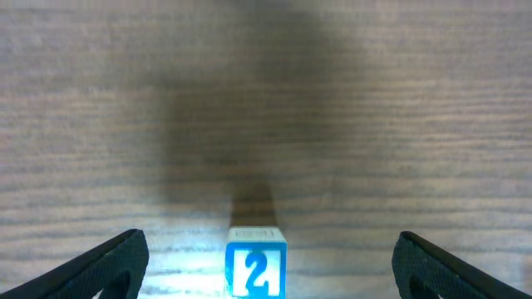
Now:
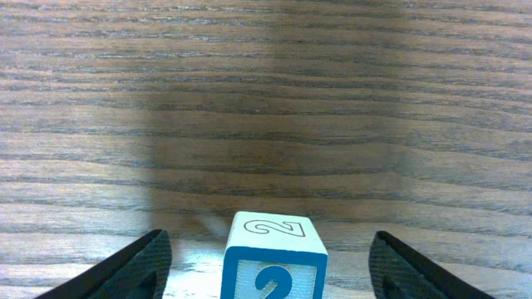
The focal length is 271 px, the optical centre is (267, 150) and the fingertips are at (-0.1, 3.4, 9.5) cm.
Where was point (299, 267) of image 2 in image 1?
[270, 252]
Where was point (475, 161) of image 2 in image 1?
[379, 181]
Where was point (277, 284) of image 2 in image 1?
[258, 263]
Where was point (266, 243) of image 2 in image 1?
[250, 240]
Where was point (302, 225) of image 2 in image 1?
[273, 231]
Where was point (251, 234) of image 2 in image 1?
[241, 237]
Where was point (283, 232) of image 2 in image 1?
[260, 235]
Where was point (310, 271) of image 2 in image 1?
[277, 253]
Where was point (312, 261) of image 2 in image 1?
[277, 247]
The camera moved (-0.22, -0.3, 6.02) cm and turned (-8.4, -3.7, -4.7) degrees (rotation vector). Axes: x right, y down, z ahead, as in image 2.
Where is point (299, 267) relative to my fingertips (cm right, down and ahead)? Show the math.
Match in image 1: (270, 252)
Lens distortion: small
Without the rotation = (270, 252) rotated by (8.4, 3.7, 4.7) degrees = (281, 209)
Disparity in y = 209 - 267 = -58 px
Pixels from centre = 209 - 150 = 59 px
Depth = (focal length · move down - pixels from centre · move ahead) / disparity = (271 · (-0.3) - 59 · 6.02) / (-58) = (-81.3 - 355.18) / (-58) = -436.48 / (-58) = 7.5 cm
Right of the camera = (x - centre x) · depth / focal length = (299 - 267) · 7.5 / 271 = 0.9 cm
Down from the camera = (y - centre y) · depth / focal length = (267 - 150) · 7.5 / 271 = 3.2 cm
Offset = (right, down, depth) - fingertips = (0.9, 3.2, 7.5) - (-0.1, 3.4, 9.5) = (1.0, -0.2, -2.0) cm
Between the fingers? yes
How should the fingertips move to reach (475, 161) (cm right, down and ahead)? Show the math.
Match in image 1: (379, 181)
Lens distortion: small
Without the rotation = (379, 181) rotated by (8.4, 3.7, 4.7) degrees = (398, 151)
Disparity in x = 398 - 475 = -77 px
Pixels from centre = 398 - 267 = 131 px
Depth = (focal length · move right - pixels from centre · move ahead) / disparity = (271 · (-0.22) - 131 · 6.02) / (-77) = (-59.62 - 788.62) / (-77) = -848.24 / (-77) = 11.0 cm
Right of the camera = (x - centre x) · depth / focal length = (475 - 267) · 11.0 / 271 = 8.4 cm
Down from the camera = (y - centre y) · depth / focal length = (161 - 150) · 11.0 / 271 = 0.4 cm
Offset = (right, down, depth) - fingertips = (8.4, 0.4, 11.0) - (-0.1, 3.4, 9.5) = (8.5, -3.0, 1.5) cm
Between the fingers? no
